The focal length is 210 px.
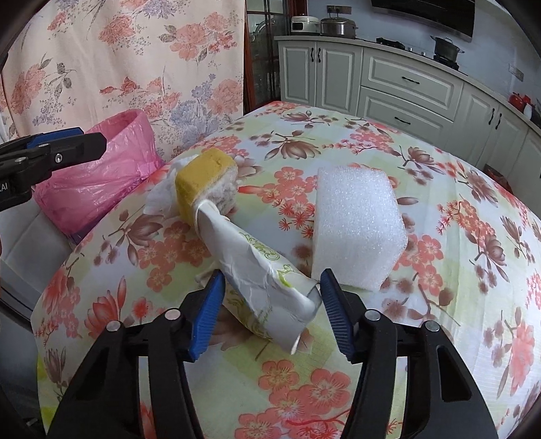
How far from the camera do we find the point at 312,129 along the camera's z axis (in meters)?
0.306

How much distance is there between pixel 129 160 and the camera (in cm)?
23.7

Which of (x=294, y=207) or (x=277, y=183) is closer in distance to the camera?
(x=294, y=207)

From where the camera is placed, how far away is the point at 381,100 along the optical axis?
1197 millimetres

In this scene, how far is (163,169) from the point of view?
269 mm

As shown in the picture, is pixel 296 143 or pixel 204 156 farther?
pixel 296 143

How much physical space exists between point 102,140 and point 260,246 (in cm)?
12.6

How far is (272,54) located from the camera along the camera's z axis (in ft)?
5.414

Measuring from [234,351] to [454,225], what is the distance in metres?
0.245

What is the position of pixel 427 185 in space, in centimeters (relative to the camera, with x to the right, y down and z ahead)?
(19.6, -4.4, 20.9)

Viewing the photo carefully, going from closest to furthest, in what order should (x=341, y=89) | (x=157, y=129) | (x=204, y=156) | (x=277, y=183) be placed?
(x=204, y=156)
(x=277, y=183)
(x=157, y=129)
(x=341, y=89)

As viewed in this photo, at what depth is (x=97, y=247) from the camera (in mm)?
187

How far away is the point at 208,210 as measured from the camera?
0.381ft

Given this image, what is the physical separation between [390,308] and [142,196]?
292 mm

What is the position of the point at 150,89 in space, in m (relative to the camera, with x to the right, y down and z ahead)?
(-0.283, -0.307, 0.368)

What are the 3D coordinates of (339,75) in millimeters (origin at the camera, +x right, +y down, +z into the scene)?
(524, -1110, 1284)

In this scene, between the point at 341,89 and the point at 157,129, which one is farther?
the point at 341,89

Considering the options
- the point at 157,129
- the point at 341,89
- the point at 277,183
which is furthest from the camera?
the point at 341,89

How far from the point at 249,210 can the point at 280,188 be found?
0.042 meters

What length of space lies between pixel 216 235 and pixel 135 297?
0.368 feet

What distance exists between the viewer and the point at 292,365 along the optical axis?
0.362 ft

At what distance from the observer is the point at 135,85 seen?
0.334m

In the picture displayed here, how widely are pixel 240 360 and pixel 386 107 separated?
5.480 ft
